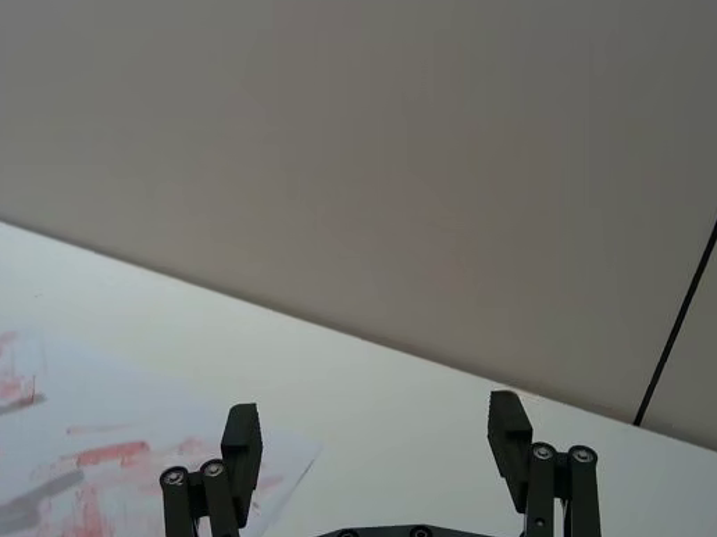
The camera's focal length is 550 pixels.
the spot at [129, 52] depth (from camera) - 18.9 in
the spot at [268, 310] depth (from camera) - 20.2 in
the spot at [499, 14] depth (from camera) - 14.7 in
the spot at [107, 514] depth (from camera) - 11.6 in
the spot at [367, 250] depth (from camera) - 18.2 in
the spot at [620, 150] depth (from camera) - 14.7 in
